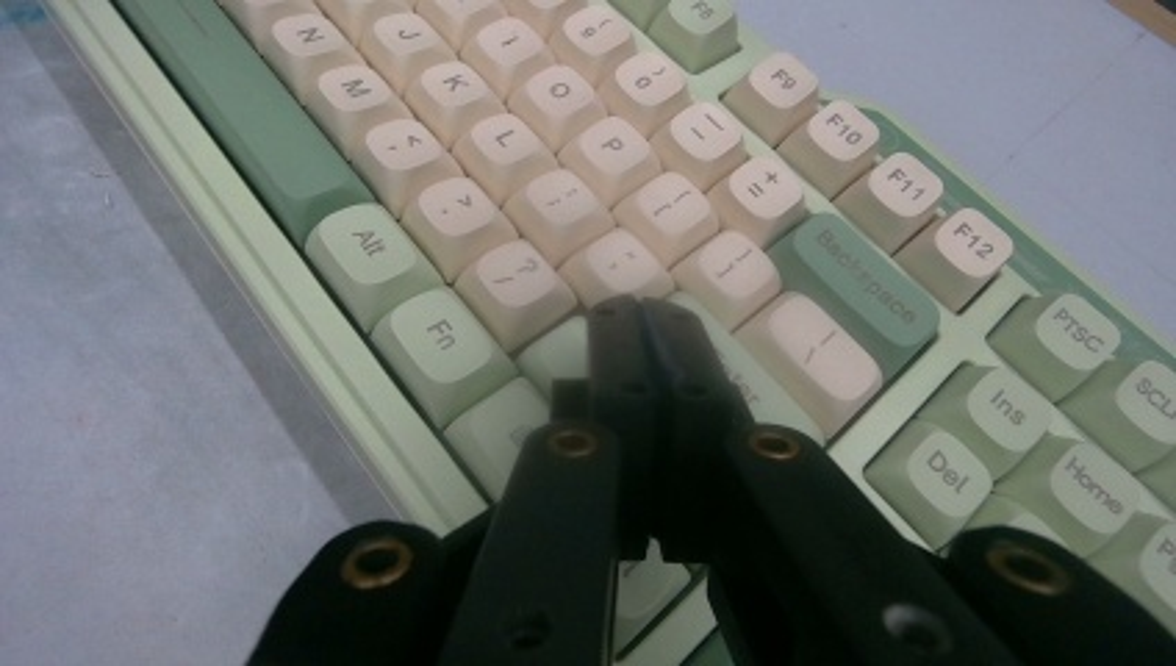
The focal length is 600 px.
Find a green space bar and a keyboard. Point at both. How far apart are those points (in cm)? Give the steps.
Green space bar: pixel (287, 159), depth ≈ 11.8 cm
Keyboard: pixel (456, 167), depth ≈ 12.5 cm
Gap in the image plane ≈ 3.2 cm
Depth gap = 12.5 - 11.8 = 0.7 cm
Total distance = √(gap in the image plane² + depth gap²) = √(3.2² + 0.7²) = 3.3 cm
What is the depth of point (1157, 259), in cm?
20.1
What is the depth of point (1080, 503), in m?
0.11
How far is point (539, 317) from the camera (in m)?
0.11
